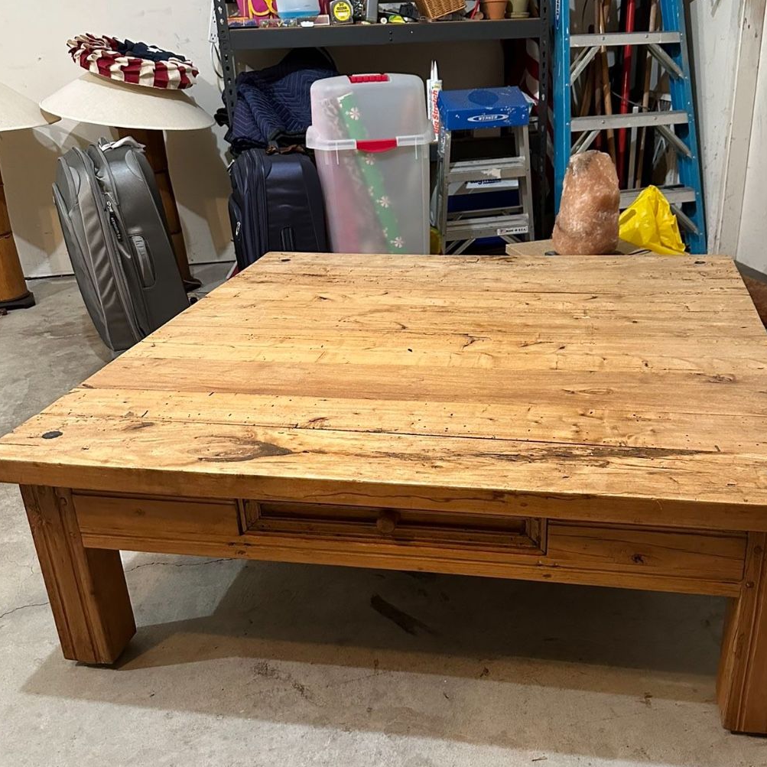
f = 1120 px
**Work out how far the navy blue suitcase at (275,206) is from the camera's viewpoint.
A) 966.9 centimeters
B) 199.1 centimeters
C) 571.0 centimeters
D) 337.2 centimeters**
D

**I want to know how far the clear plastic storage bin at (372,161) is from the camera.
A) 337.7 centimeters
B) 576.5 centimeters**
A

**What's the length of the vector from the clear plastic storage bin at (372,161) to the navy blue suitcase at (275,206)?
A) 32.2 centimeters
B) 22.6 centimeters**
A

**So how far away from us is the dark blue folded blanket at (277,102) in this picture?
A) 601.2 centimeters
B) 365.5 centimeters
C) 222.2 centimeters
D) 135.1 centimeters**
B

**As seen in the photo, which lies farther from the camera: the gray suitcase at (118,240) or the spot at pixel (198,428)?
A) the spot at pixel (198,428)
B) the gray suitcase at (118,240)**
B

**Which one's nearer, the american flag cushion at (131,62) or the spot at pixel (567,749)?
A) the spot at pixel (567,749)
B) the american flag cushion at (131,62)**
A

